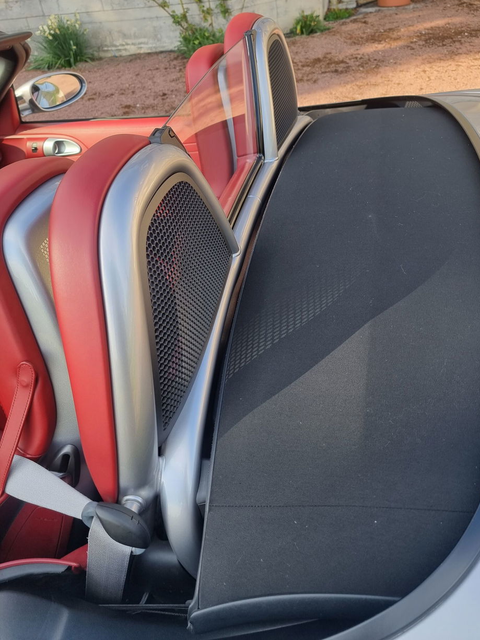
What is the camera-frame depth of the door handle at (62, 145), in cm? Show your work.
Edges: (42, 147), (81, 147)
Real size across the view: about 14.1 cm
Size in the image = 81 - 42 = 39 px
Focal length: about 490 px
Depth = focal length * real size / size in the image = 490 * 14.1 / 39 = 177.2 cm
